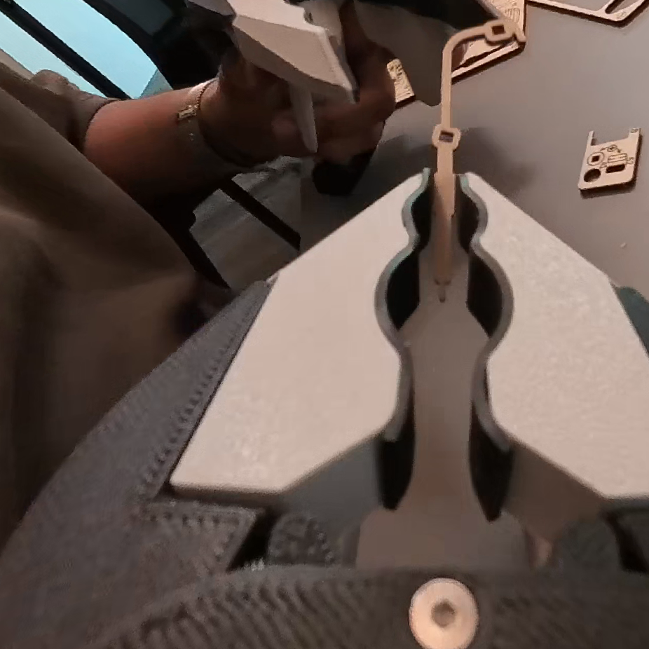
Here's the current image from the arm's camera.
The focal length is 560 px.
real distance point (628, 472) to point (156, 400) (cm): 6
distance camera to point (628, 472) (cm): 6
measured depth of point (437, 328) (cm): 22
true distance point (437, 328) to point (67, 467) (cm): 16
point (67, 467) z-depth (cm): 8
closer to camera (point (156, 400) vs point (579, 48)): point (156, 400)
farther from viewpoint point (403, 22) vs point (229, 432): point (403, 22)
